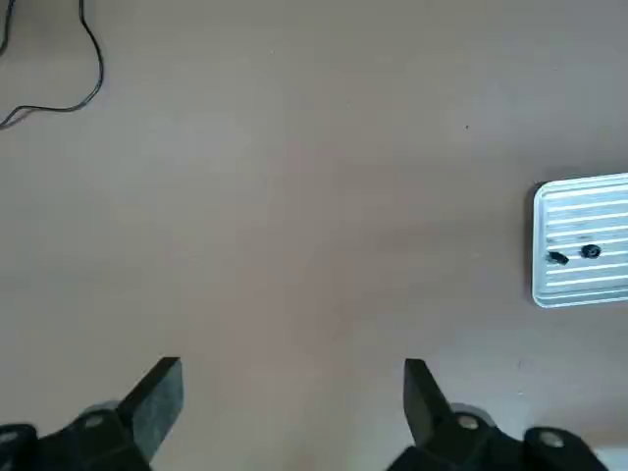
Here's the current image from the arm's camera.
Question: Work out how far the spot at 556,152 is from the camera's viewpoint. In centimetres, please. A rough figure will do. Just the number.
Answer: 55

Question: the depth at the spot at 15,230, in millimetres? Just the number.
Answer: 583

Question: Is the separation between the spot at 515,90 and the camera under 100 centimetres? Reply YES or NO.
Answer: YES

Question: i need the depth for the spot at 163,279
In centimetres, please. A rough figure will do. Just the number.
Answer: 60

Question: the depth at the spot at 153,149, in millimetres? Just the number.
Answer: 556

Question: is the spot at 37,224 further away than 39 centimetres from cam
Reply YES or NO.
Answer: YES

